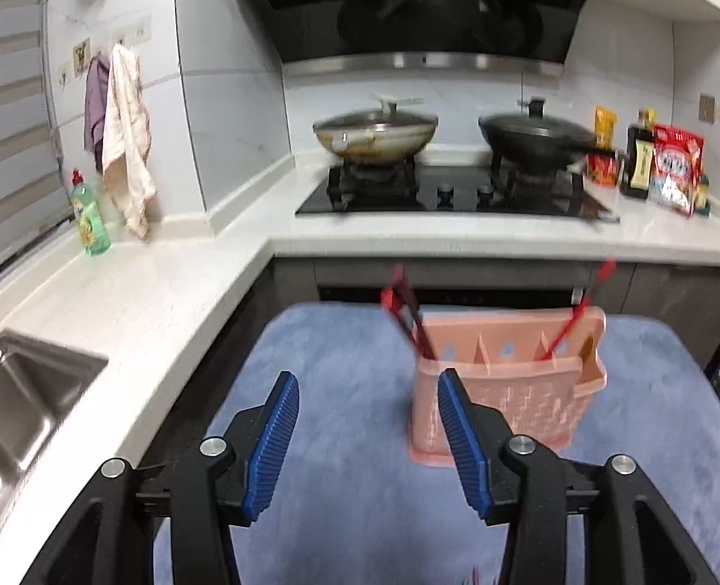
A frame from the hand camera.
Q1. is pixel (123, 257) nearer to camera compared to pixel (614, 192)
A1. yes

Q2. Depth check: is pixel (560, 318) in front of pixel (626, 189) from the camera's point of view?
A2. yes

Q3. Pixel (375, 329) or pixel (163, 141), farther from camera?
A3. pixel (163, 141)

Q4. depth from camera for pixel (168, 331)
Report lengths in mm. Number only.
A4. 453

Q5. How far is pixel (560, 318) located from pixel (375, 329), in mm? Number only.
A5. 281

